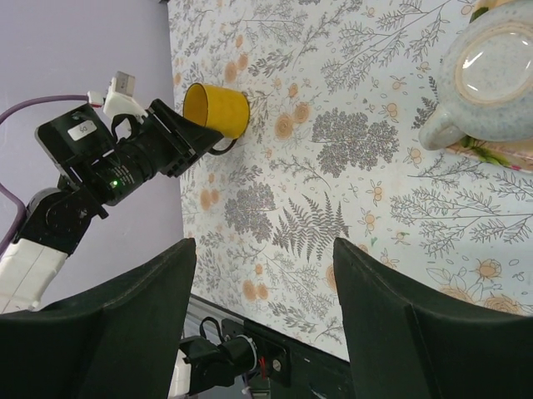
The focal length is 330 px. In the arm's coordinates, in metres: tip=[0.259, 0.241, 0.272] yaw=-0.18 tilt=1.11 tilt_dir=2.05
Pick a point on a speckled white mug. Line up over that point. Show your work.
Speckled white mug: at (485, 76)
Spot straight below the gripper: (475, 207)
Offset right in the image ~ 0.033 m
Offset up in the image ~ 0.098 m
Image right, in the arm's axes = (cos(yaw), sin(yaw)) = (cos(-0.18), sin(-0.18)) = (0.984, -0.179)
Image up, in the arm's axes = (-sin(yaw), cos(yaw)) = (0.179, 0.984)
Move = offset right * image right + offset up * image up = 0.033 * (0.984, -0.179) + 0.098 * (0.179, 0.984) = (0.050, 0.091) m
Goal = tip + move = (0.259, 0.241) + (0.050, 0.091) = (0.309, 0.332) m
Distance to move = sqrt(0.050**2 + 0.091**2) = 0.104 m
Lined up before moving (within 0.02 m)? 0.104 >= 0.02, so no
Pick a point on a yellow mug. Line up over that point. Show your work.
Yellow mug: at (219, 108)
Spot straight below the gripper: (475, 207)
Offset right in the image ~ -0.344 m
Offset up in the image ~ 0.136 m
Image right, in the arm's axes = (cos(yaw), sin(yaw)) = (cos(-0.18), sin(-0.18)) = (0.984, -0.179)
Image up, in the arm's axes = (-sin(yaw), cos(yaw)) = (0.179, 0.984)
Move = offset right * image right + offset up * image up = -0.344 * (0.984, -0.179) + 0.136 * (0.179, 0.984) = (-0.314, 0.195) m
Goal = tip + move = (0.259, 0.241) + (-0.314, 0.195) = (-0.055, 0.436) m
Distance to move = sqrt((-0.314)**2 + 0.195**2) = 0.370 m
Lined up before moving (within 0.02 m)? 0.370 >= 0.02, so no
